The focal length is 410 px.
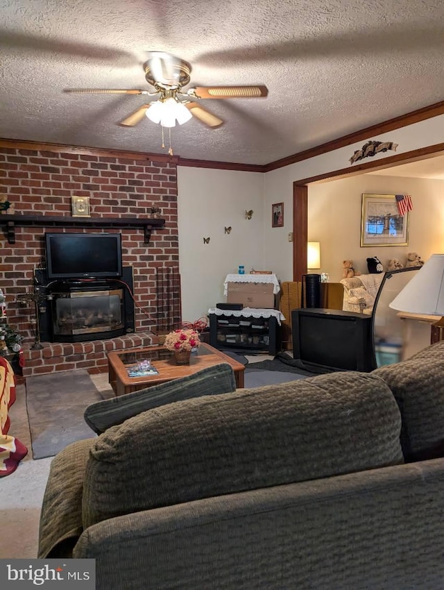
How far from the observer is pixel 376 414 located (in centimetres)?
96

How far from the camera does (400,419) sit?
1009 mm

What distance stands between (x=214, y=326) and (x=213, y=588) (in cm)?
412

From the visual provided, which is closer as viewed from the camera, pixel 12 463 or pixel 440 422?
pixel 440 422

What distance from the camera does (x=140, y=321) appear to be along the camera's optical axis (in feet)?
16.1

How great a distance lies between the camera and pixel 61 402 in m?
3.30

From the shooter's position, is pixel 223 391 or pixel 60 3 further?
pixel 60 3

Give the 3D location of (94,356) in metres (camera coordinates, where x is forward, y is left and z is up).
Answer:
(4.27, 1.32, -0.63)

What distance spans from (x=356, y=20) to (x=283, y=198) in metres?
3.20

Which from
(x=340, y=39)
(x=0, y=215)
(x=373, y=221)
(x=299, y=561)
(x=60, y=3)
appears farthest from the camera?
(x=373, y=221)

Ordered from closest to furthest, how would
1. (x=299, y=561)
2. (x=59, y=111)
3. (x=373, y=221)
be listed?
(x=299, y=561) → (x=59, y=111) → (x=373, y=221)

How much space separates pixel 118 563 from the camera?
28.9 inches

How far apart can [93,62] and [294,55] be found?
1184 millimetres

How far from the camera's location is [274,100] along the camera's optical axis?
3.08 meters

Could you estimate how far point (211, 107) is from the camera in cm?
320

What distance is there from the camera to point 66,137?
4.02m

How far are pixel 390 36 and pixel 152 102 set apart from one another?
5.01 feet

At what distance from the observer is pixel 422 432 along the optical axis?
3.39 feet

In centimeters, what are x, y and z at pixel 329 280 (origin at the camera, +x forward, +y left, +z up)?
(611, -160, 22)

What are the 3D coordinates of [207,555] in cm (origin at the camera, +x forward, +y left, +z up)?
(78, 3, -49)

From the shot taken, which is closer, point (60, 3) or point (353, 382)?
point (353, 382)

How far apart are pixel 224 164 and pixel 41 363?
3.17 meters

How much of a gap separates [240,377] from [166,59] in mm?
2080
